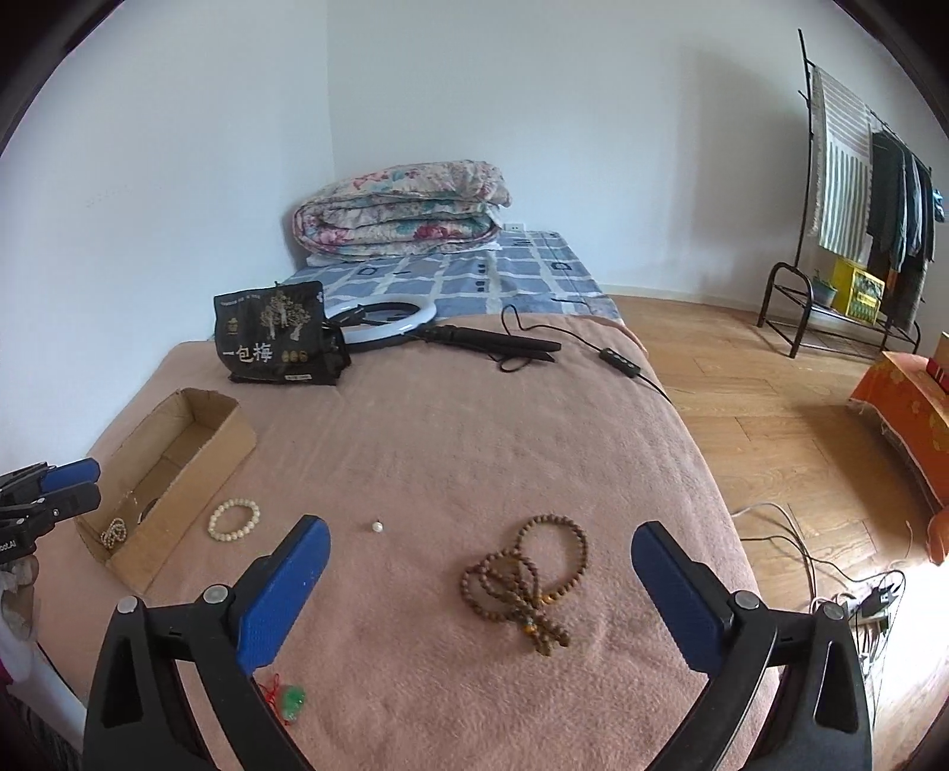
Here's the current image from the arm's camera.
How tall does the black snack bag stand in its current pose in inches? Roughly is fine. 5 inches
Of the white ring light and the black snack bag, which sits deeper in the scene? The white ring light
